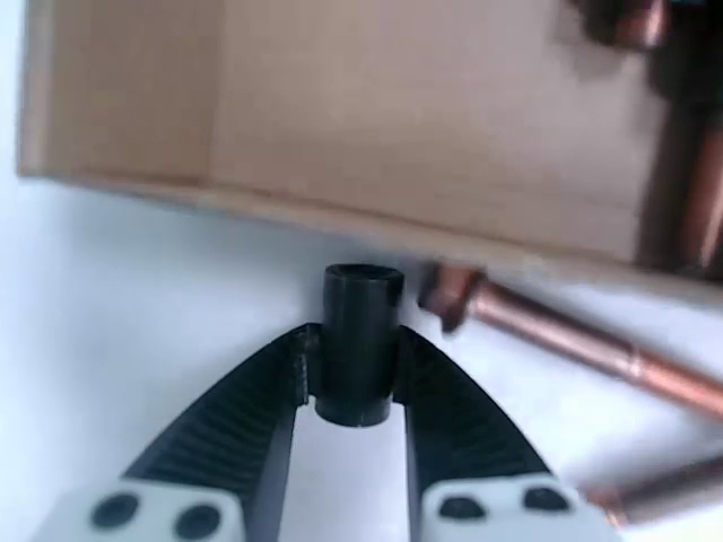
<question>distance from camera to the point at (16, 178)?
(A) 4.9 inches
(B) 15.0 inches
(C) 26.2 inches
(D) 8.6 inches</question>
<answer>(A)</answer>
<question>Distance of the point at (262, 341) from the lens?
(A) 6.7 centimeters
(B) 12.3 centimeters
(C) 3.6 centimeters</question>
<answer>(B)</answer>
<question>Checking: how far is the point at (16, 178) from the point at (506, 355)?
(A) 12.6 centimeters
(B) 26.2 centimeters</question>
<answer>(A)</answer>
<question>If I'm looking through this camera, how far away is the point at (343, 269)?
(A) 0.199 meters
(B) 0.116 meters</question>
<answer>(B)</answer>
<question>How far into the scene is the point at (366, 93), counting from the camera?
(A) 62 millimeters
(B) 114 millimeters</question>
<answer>(B)</answer>
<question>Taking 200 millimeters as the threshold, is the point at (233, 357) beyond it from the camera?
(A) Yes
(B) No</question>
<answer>(B)</answer>
